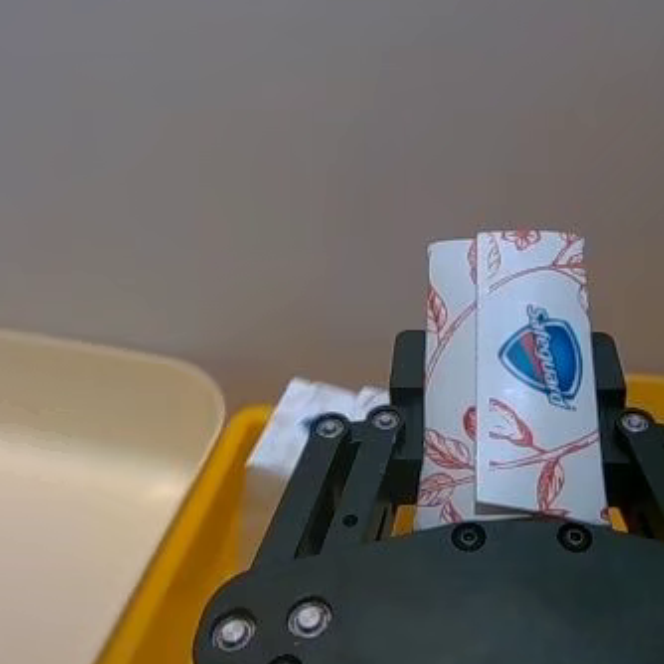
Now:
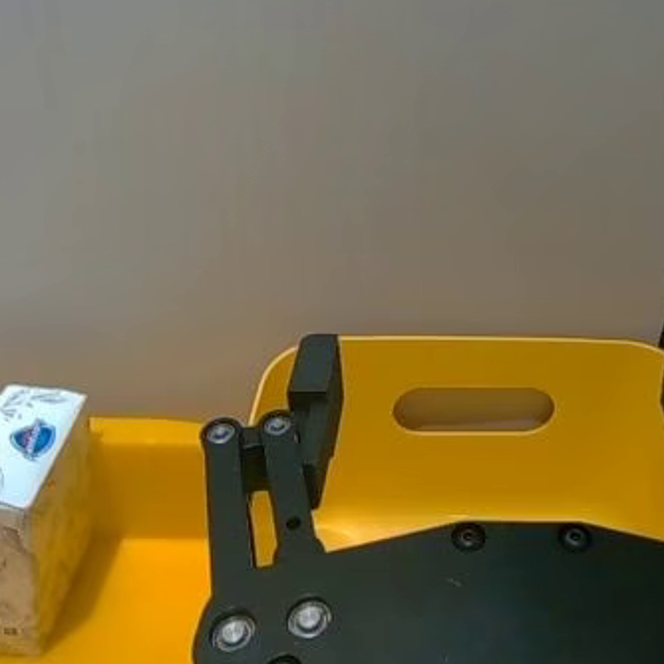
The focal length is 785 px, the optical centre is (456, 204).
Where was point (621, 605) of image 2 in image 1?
on the gripper
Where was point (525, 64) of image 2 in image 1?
out of view
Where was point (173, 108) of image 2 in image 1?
[541, 163]
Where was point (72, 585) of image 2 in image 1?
hidden
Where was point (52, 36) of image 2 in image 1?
[457, 97]
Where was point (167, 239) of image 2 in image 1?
hidden
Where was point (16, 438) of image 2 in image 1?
hidden
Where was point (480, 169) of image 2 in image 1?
out of view
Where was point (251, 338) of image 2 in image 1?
hidden
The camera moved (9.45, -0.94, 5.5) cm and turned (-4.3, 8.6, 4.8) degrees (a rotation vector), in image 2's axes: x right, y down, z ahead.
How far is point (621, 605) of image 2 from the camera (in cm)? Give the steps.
Same point in image 1: it moves with the camera, so can't triangulate
Estimated depth ≈ 11.0 cm
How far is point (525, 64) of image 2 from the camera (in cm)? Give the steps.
Same point in image 1: out of view, so can't triangulate
Estimated depth ≈ 30.9 cm
